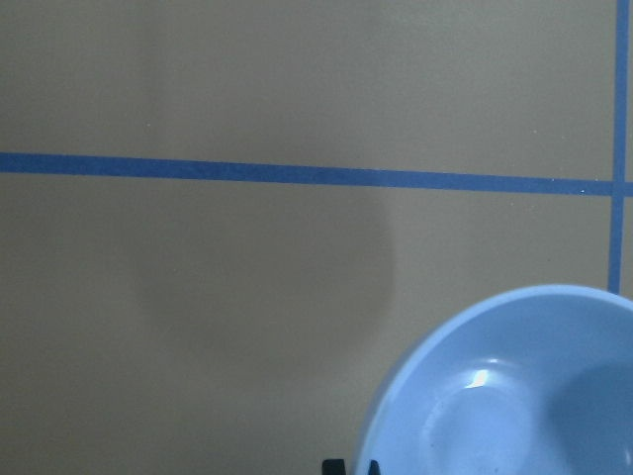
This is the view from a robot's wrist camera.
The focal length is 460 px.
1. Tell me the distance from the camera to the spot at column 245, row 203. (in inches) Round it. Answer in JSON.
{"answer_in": 10}
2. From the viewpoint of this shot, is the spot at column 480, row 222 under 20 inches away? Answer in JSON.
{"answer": true}
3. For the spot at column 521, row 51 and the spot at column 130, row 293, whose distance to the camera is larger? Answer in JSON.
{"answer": "spot at column 521, row 51"}
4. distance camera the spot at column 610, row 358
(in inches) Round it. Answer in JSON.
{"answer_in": 7}
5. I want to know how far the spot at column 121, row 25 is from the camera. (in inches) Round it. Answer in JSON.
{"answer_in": 9}
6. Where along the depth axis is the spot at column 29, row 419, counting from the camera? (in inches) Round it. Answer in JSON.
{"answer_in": 9}
